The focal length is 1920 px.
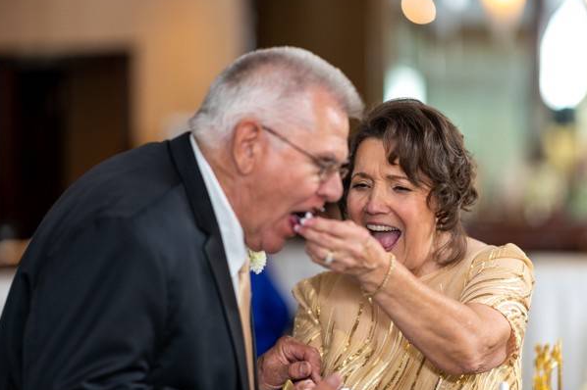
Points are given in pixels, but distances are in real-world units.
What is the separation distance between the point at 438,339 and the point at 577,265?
7.27 meters

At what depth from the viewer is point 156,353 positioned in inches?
117

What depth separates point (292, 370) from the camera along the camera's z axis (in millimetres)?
3956

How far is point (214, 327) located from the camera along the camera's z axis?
3006mm

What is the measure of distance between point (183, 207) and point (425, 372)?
117cm

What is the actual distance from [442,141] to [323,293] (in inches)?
20.4

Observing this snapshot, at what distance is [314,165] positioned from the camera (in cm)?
318

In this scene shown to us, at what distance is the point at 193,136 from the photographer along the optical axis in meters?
3.25

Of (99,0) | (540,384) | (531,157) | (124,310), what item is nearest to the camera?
(124,310)

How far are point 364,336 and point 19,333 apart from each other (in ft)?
4.17

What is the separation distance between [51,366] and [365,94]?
1588 cm

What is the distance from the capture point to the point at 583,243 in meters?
16.1

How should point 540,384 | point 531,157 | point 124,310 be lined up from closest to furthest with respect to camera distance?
1. point 124,310
2. point 540,384
3. point 531,157

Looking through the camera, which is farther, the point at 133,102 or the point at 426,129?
the point at 133,102

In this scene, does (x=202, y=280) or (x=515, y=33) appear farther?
(x=515, y=33)

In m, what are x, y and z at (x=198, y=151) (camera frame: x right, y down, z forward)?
(-0.16, -0.07, 3.22)

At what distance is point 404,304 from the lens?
3469 millimetres

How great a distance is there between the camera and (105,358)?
279cm

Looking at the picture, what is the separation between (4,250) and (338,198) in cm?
1072

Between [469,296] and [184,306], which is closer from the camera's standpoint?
[184,306]

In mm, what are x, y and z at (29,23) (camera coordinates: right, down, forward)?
(-2768, -1810, 20212)

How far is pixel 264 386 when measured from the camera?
4.10m

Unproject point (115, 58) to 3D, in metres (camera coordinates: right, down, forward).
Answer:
(-1.82, -1.40, 19.69)
